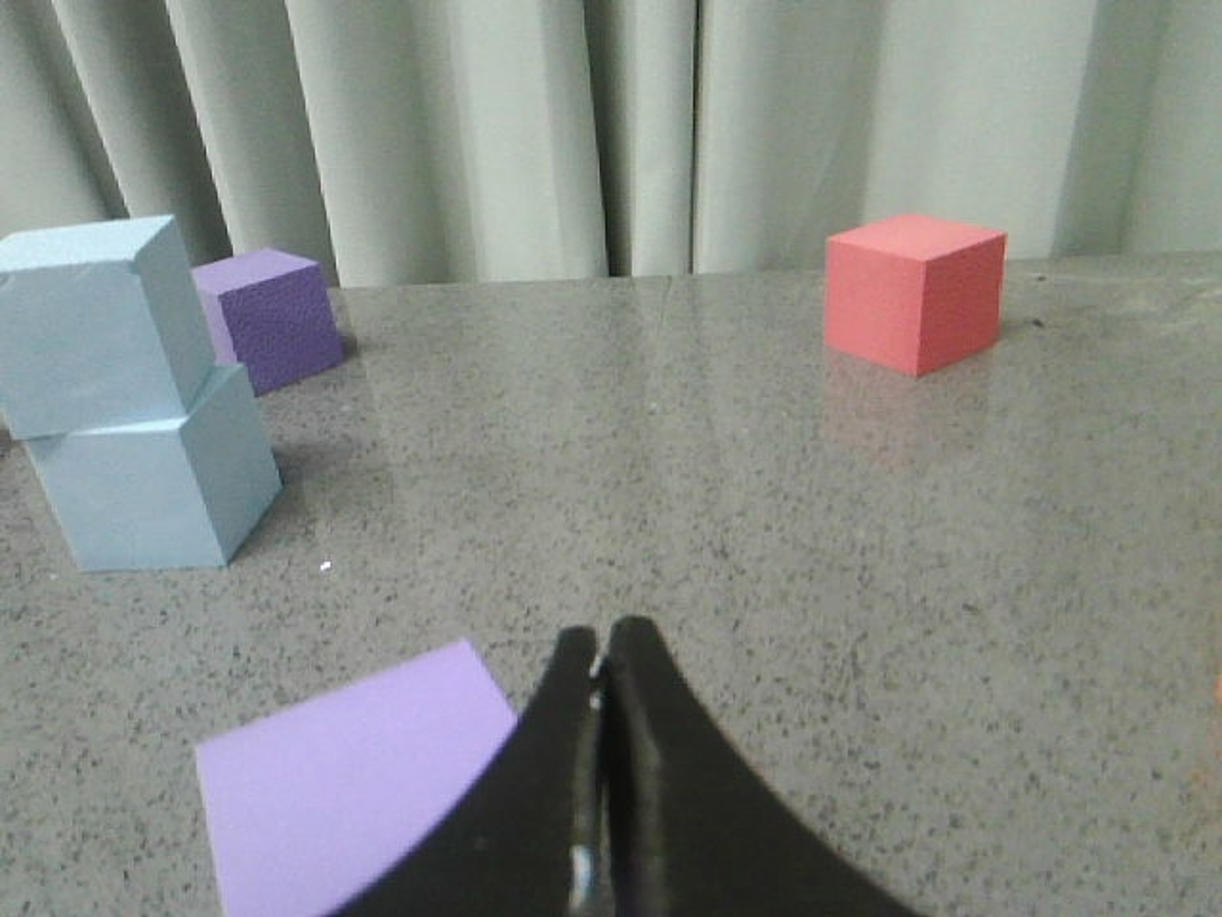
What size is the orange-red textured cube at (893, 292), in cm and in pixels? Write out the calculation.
Real span ≈ 8.3 cm
Edge pixels: (827, 288), (999, 301)
Apparent span = √((999 − 827)² + (301 − 288)²) = 172 px
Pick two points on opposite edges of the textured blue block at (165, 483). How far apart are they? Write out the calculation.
Real span ≈ 6.1 cm
Edge pixels: (142, 423), (197, 566)
Apparent span = √((197 − 142)² + (566 − 423)²) = 153 px
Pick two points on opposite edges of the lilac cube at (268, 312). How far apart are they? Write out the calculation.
Real span ≈ 7.9 cm
Edge pixels: (251, 253), (289, 383)
Apparent span = √((289 − 251)² + (383 − 253)²) = 135 px
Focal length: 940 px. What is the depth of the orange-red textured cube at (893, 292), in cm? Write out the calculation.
Distance = focal length × real span ÷ apparent span = 940 × 8.3 ÷ 172 = 45.4 cm
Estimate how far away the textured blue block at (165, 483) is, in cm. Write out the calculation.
Distance = focal length × real span ÷ apparent span = 940 × 6.1 ÷ 153 = 37.5 cm
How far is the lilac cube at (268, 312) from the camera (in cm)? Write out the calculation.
Distance = focal length × real span ÷ apparent span = 940 × 7.9 ÷ 135 = 55.0 cm
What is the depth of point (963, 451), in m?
0.392
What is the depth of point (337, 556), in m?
0.364
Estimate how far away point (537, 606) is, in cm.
32.5
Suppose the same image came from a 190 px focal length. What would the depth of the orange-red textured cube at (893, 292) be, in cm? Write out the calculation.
Distance = focal length × real span ÷ apparent span = 190 × 8.3 ÷ 172 = 9.2 cm
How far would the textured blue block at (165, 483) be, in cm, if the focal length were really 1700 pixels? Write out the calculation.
Distance = focal length × real span ÷ apparent span = 1700 × 6.1 ÷ 153 = 67.8 cm
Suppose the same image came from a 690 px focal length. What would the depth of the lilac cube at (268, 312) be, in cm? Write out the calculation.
Distance = focal length × real span ÷ apparent span = 690 × 7.9 ÷ 135 = 40.4 cm
